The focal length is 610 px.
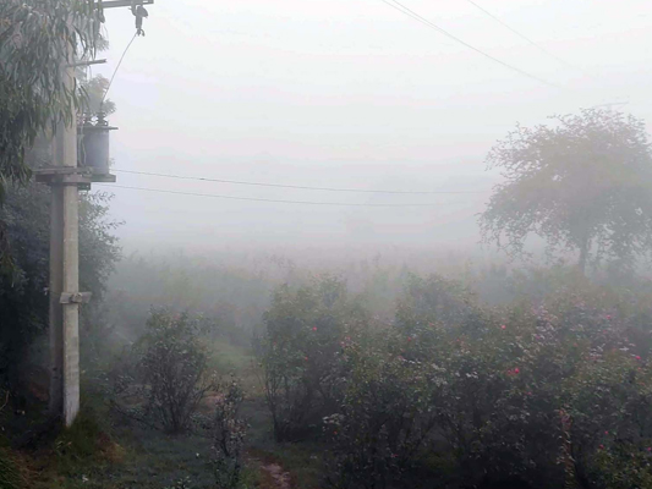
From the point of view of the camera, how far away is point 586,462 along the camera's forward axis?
624cm

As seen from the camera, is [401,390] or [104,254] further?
[104,254]

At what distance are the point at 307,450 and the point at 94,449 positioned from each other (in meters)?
2.92

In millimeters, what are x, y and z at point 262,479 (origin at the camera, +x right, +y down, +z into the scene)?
(-790, 2952, 7708)

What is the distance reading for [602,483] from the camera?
561cm

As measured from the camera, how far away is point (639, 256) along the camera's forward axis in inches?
766

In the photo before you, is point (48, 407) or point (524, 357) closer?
point (524, 357)

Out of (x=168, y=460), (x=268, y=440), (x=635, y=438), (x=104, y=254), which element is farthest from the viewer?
(x=104, y=254)

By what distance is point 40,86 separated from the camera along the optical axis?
6.58 meters

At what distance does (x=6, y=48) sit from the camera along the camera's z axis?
596 centimetres

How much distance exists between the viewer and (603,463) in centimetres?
544

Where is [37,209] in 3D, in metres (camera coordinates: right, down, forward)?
(-4.75, -0.57, 10.38)

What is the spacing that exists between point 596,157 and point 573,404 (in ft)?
42.4

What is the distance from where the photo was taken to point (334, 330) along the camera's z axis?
31.4 feet

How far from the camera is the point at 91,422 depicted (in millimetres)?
7909

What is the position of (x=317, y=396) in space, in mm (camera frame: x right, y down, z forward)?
(-126, 2365, 9495)

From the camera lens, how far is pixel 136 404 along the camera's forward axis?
986 centimetres

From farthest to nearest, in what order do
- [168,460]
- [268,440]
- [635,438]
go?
[268,440]
[168,460]
[635,438]

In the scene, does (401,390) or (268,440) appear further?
(268,440)

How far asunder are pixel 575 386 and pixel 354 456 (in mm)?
2537

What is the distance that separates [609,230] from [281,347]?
1369cm

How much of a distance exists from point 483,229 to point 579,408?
1390 centimetres

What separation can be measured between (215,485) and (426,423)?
2476mm
